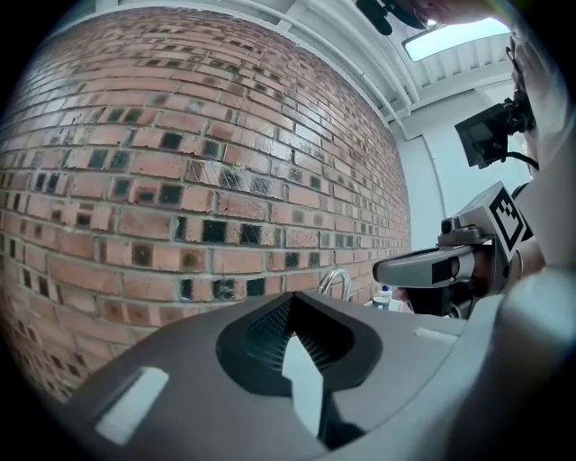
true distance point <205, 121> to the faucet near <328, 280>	48.2 cm
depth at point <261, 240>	31.1 cm
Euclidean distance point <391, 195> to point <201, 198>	111.9 cm
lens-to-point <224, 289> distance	25.9 cm
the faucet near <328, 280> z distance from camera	29.9 cm
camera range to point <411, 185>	113.7 cm
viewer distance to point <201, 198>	24.4 cm
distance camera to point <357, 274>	52.3 cm
